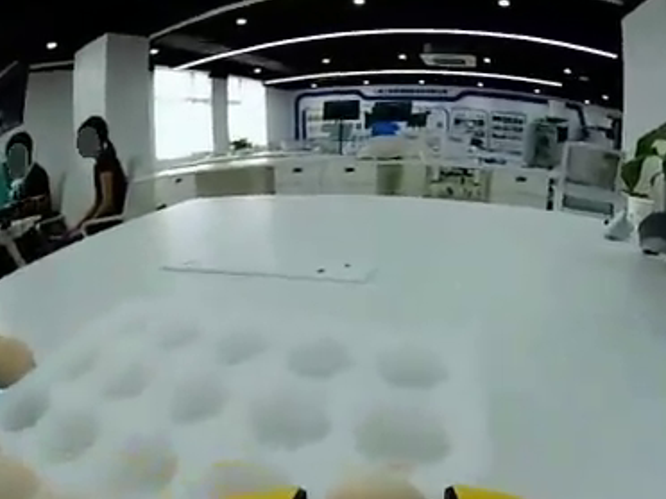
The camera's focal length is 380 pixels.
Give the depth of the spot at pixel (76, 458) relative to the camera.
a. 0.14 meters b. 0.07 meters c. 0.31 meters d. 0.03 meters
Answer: a
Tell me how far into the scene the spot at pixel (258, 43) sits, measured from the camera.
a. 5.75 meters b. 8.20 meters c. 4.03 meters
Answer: c
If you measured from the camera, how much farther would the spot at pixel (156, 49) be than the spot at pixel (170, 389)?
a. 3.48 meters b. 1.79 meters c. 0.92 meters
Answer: a
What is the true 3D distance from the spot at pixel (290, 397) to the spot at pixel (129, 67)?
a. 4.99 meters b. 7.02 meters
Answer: a
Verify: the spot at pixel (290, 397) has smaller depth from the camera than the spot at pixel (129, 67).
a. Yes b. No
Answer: a
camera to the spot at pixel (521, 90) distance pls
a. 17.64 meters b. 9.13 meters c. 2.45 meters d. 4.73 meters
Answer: d
